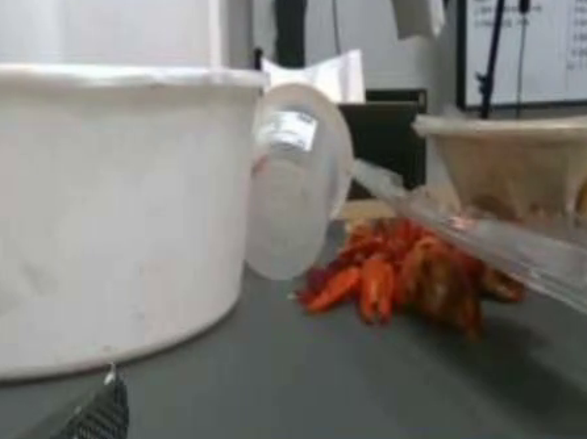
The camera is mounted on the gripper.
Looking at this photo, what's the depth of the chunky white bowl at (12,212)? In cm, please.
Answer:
Depth: 23.7cm.
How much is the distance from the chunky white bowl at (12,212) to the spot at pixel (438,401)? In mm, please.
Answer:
About 162mm, straight-line.
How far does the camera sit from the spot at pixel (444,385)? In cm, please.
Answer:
The depth is 23.8cm.
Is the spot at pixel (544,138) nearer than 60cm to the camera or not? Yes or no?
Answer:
Yes.
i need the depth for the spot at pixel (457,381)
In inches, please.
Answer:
The depth is 9.5in.
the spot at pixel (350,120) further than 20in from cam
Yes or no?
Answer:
Yes.
